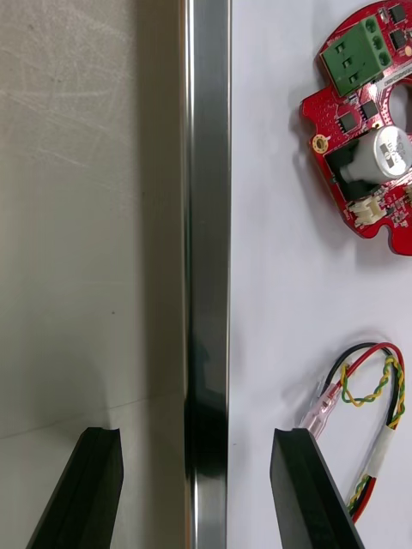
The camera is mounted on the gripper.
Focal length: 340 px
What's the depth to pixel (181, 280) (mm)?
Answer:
~109 mm
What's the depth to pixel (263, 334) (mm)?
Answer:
~125 mm
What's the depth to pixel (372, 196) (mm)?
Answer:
~123 mm
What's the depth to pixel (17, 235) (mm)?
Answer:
~90 mm
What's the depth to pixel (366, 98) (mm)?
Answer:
~119 mm
